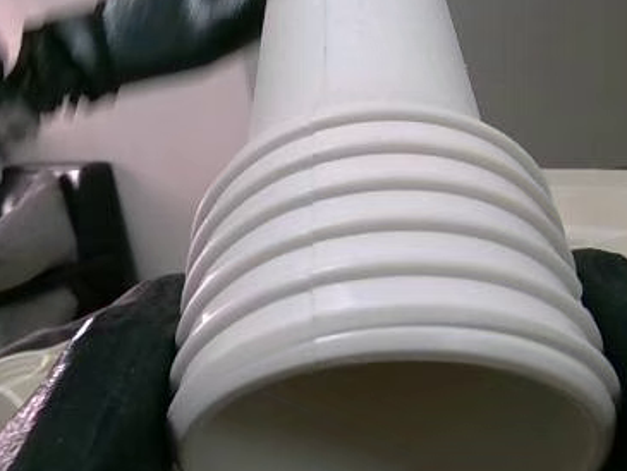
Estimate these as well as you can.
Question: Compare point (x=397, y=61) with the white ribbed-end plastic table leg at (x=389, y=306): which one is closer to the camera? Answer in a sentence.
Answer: The nearer one is the white ribbed-end plastic table leg at (x=389, y=306).

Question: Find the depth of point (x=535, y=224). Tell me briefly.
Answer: Looks like 7 cm.

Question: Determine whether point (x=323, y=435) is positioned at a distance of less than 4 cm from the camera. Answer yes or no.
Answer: No.

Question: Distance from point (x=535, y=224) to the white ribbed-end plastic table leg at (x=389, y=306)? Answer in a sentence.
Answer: I'd say 2 cm.

